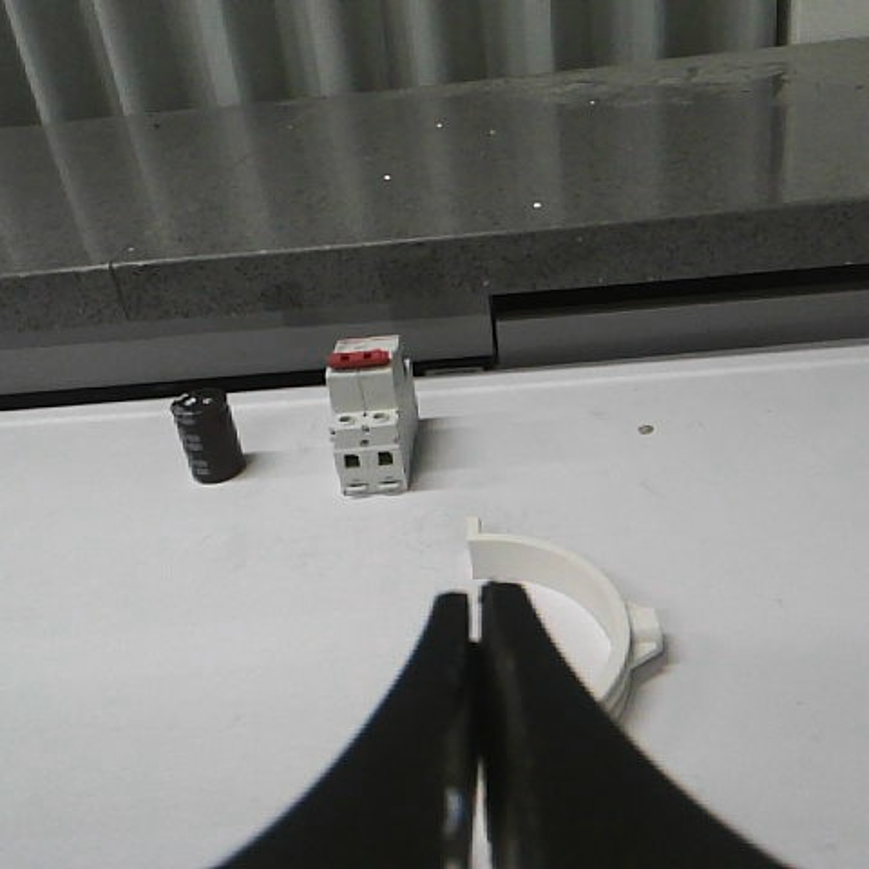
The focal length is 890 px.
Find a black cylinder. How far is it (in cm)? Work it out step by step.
Position in the image: (209, 437)
Edge pixels: (195, 392), (222, 482)
Apparent size = √((222 − 195)² + (482 − 392)²) = 94 px
Actual size ≈ 5.2 cm
Distance = focal length × actual size / apparent size = 890 × 5.2 / 94 = 49.2 cm
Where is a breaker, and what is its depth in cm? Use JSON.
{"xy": [372, 417], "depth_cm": 45.9}
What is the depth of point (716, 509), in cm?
43.1
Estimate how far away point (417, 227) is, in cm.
55.7
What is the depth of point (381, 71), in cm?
108.9
